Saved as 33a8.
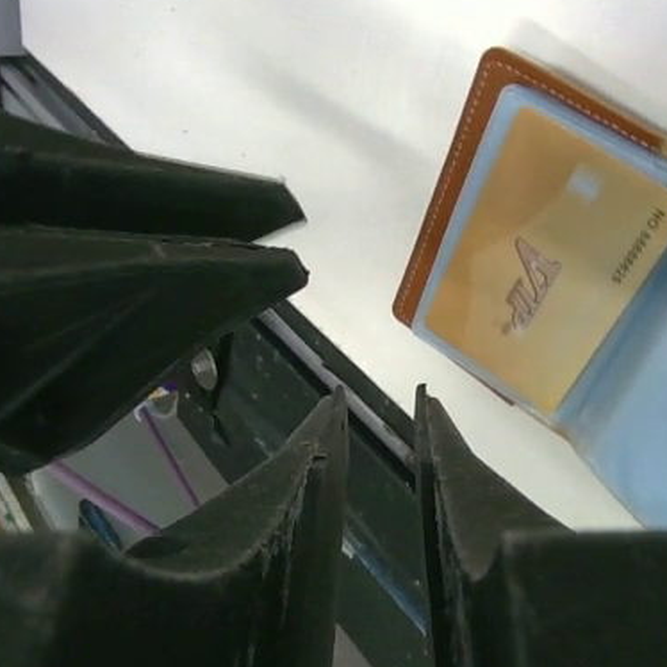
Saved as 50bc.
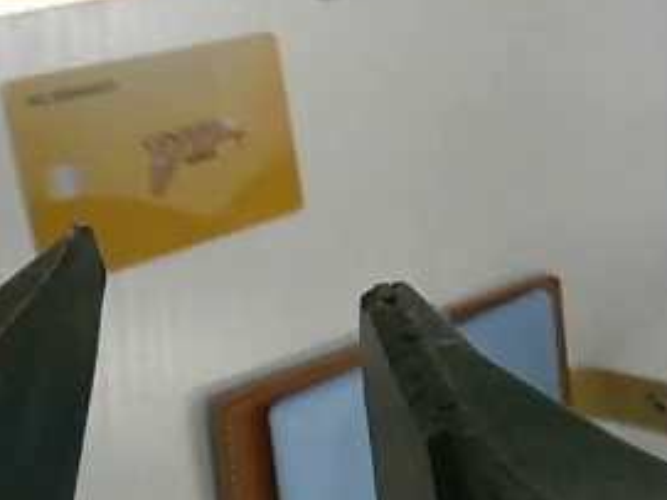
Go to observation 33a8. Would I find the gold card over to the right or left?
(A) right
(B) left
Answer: A
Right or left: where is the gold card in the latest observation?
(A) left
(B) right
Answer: A
